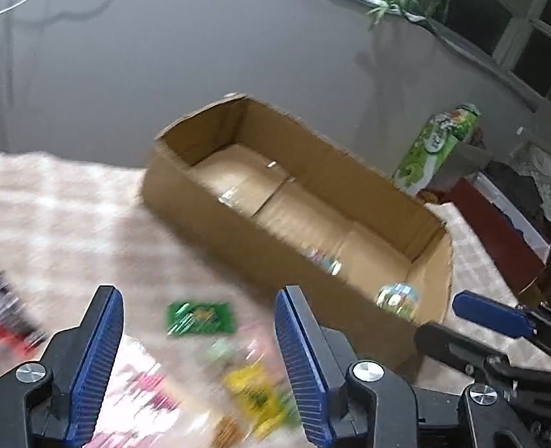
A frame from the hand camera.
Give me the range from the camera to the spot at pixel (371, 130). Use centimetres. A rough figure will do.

94 centimetres

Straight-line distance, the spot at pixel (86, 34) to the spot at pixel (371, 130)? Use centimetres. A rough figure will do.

67 centimetres

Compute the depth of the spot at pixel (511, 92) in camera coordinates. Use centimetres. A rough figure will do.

100 centimetres

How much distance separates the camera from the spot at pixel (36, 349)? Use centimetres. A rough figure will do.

19 centimetres

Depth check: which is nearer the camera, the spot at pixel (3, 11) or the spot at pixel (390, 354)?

The spot at pixel (390, 354)

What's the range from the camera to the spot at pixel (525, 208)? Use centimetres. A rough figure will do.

104 centimetres

